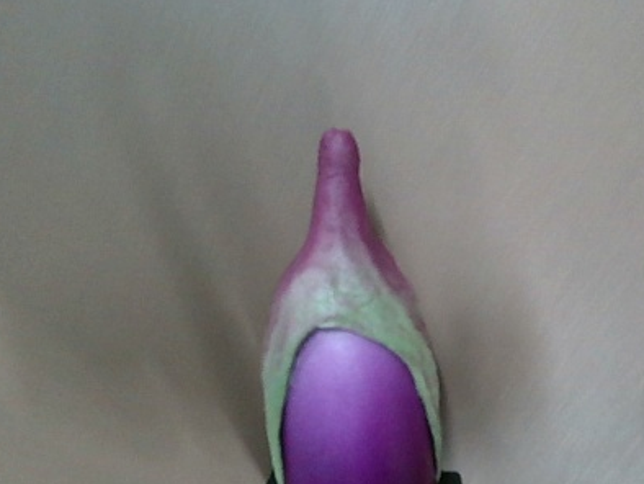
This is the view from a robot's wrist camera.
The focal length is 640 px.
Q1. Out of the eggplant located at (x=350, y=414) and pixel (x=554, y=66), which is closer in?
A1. The eggplant located at (x=350, y=414), I think.

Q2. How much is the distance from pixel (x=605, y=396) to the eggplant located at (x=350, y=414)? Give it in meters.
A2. 0.076 meters or so.

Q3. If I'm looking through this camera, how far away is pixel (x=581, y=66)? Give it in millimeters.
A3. Its depth is about 151 millimeters.

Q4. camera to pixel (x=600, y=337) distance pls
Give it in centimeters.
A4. The camera is 15.2 centimeters from pixel (x=600, y=337).

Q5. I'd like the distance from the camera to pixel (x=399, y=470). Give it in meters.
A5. Pixel (x=399, y=470) sits about 0.120 meters away.

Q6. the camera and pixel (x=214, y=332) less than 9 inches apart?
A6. Yes.

